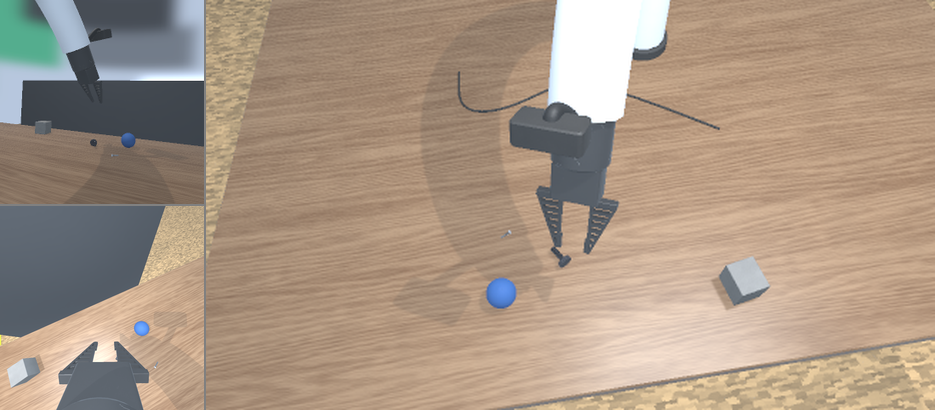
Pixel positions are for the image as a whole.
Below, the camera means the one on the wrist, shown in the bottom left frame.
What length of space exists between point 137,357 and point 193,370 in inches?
5.34

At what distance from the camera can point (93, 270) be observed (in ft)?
2.118

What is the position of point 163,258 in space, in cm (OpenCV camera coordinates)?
(89.0, -70.9, 134.3)

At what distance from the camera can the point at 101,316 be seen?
31.3 cm

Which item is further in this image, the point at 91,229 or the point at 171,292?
the point at 91,229

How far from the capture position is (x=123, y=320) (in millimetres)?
297

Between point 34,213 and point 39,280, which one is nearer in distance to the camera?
point 34,213

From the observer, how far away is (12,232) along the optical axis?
0.366 metres

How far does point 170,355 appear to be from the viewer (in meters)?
0.243

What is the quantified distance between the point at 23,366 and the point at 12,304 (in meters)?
0.537

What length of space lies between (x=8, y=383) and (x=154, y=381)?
0.373 metres

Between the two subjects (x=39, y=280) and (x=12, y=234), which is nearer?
(x=12, y=234)

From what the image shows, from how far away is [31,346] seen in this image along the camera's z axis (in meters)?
0.307

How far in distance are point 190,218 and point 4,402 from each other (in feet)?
9.525

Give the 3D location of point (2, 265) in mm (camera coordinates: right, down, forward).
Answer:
(-403, -175, 440)

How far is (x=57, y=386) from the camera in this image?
257mm

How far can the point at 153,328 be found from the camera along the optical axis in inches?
10.80
